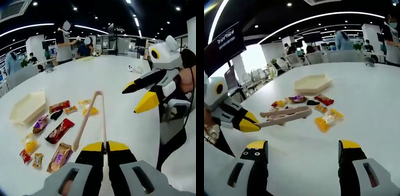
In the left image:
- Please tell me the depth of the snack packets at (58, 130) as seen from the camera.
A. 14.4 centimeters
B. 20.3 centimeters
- B
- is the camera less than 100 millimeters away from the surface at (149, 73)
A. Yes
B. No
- B
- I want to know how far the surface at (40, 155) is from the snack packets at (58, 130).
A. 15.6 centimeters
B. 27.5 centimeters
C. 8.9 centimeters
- C
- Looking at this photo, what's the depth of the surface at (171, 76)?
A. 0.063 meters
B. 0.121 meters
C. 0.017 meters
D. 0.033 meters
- B
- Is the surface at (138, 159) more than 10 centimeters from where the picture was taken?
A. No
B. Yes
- B
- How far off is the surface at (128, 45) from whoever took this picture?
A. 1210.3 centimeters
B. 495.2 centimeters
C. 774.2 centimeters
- B
